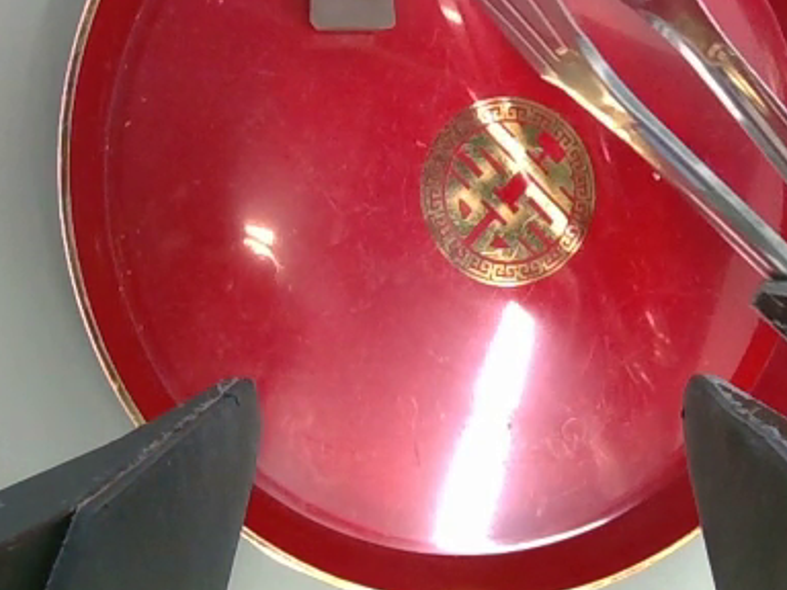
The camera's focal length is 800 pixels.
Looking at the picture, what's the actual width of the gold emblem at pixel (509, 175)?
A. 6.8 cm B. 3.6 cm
A

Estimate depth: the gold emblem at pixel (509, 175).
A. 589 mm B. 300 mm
B

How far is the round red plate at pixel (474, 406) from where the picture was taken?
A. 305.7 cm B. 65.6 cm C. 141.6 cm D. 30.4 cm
D

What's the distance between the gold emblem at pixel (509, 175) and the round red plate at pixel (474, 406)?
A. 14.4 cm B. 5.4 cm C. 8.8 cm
C

